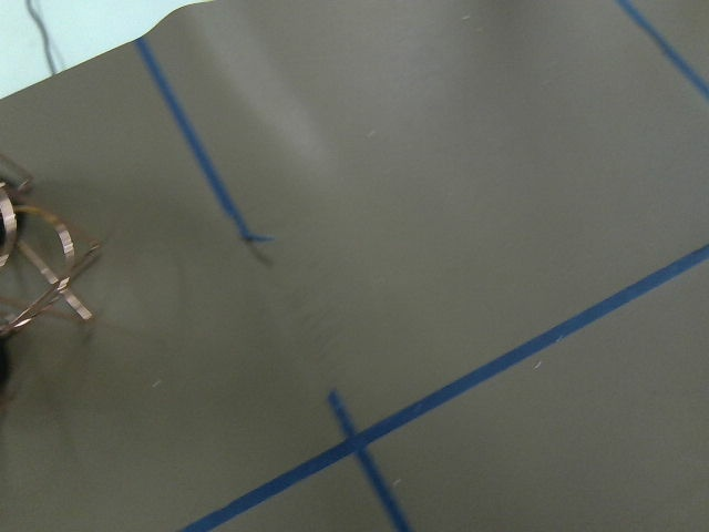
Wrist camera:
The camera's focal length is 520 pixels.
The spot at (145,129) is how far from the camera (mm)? 436 millimetres
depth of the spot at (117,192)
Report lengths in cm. 41.7 centimetres
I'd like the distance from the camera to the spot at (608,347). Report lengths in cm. 36.5 centimetres
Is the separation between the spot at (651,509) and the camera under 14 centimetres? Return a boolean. false
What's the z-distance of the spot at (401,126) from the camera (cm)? 42.2 centimetres
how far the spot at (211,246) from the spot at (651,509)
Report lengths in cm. 36.0 centimetres
